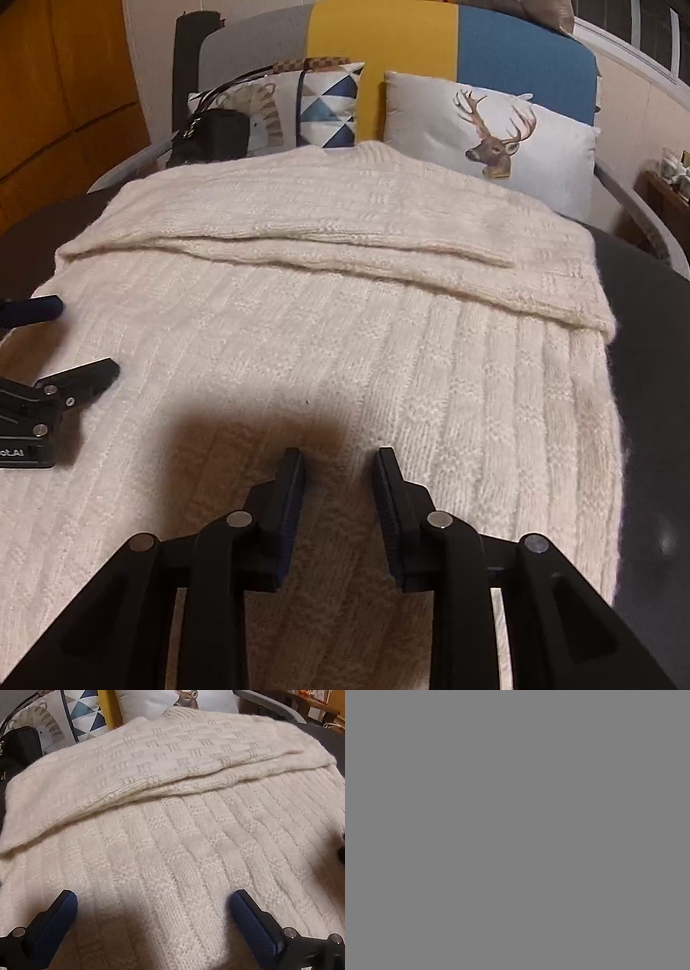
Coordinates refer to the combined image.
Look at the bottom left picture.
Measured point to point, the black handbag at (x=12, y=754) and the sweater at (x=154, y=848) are 25.1 inches apart.
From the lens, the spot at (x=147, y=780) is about 6.0 inches away.
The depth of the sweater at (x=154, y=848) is 5.4 inches.
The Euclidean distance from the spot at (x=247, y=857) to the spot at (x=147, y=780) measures 3.9 inches.
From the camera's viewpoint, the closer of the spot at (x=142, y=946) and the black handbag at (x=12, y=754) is the spot at (x=142, y=946).
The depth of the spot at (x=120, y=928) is 3.9 inches.
